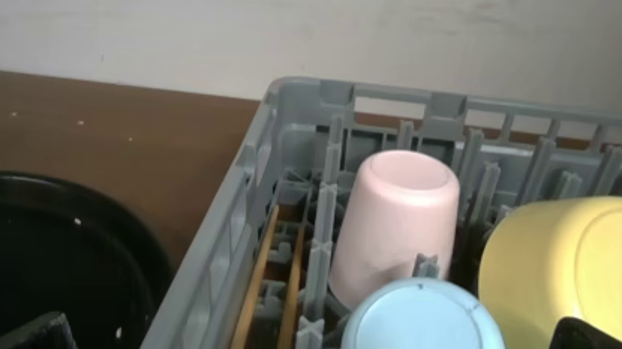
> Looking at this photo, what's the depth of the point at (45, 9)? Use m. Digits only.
0.606
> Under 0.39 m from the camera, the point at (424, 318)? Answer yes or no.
Yes.
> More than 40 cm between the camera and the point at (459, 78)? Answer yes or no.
Yes.
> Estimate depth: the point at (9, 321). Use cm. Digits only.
29.6
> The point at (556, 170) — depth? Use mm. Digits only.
412
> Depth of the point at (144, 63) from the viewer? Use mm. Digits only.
628
